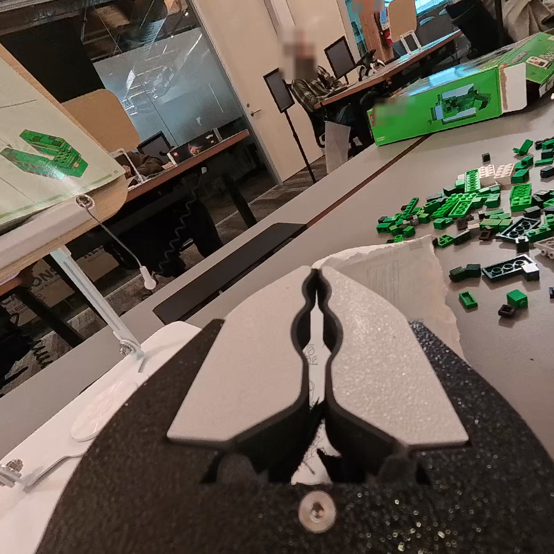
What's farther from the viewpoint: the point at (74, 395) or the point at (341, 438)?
The point at (74, 395).
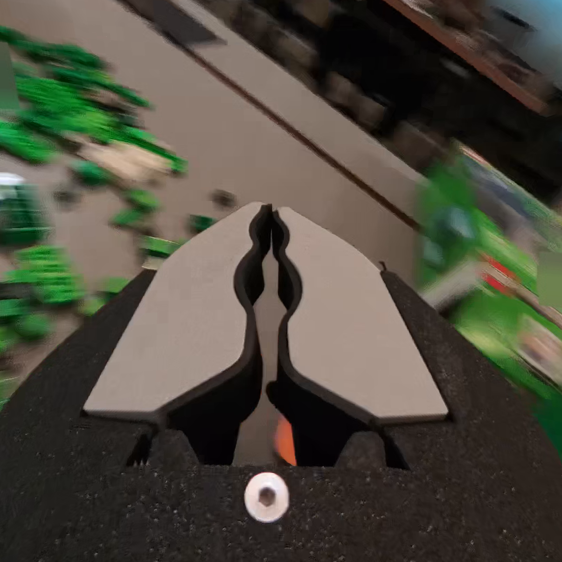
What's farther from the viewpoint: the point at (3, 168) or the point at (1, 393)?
The point at (3, 168).
